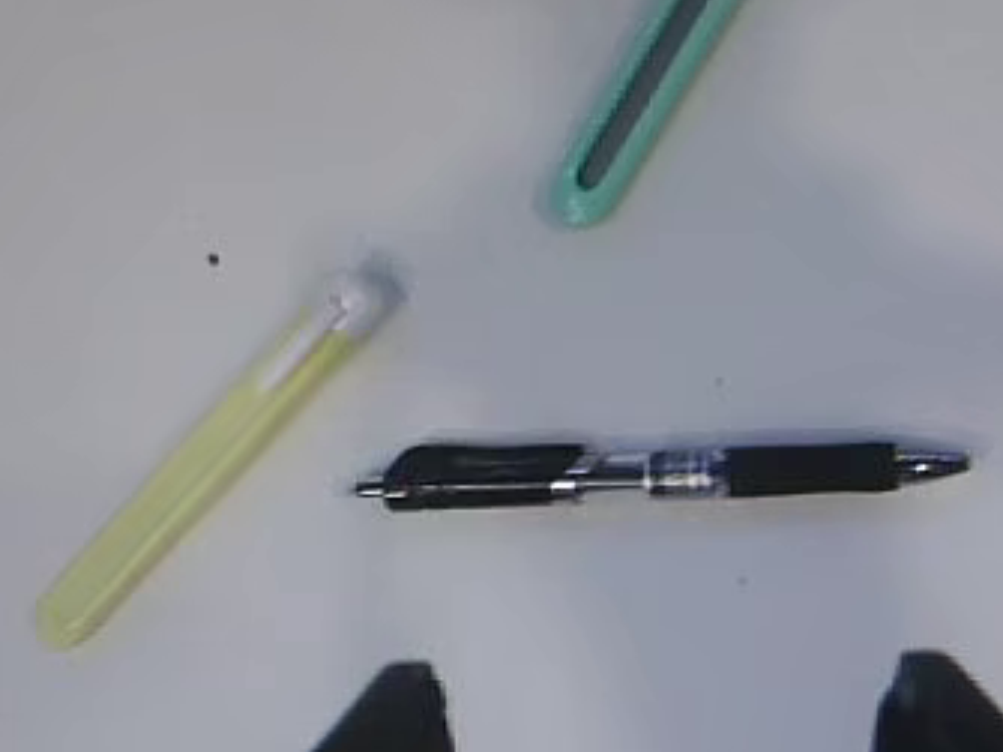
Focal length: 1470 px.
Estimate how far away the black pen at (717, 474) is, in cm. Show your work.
Real size: about 14.5 cm
Edge pixels: (366, 477), (965, 472)
Apparent size = sqrt((965 - 366)^2 + (477 - 472)^2) = 599 px
Depth = focal length * real size / apparent size = 1470 * 14.5 / 599 = 35.6 cm
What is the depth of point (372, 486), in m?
0.356
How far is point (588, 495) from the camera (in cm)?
34.8
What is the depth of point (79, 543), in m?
0.384
